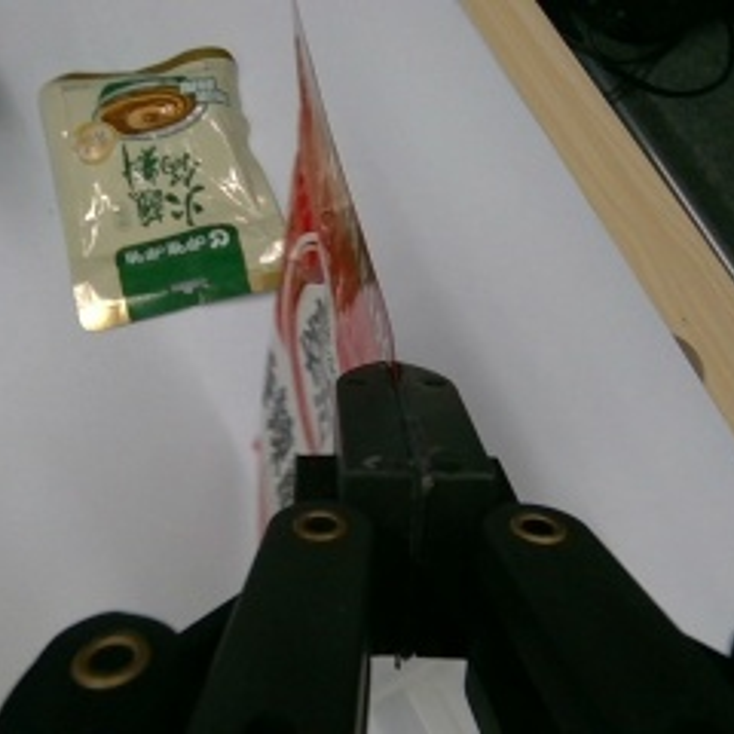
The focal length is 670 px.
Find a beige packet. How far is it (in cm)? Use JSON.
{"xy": [169, 209], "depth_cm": 40.9}
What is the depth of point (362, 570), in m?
0.064
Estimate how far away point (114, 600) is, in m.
0.339
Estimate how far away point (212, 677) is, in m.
0.051
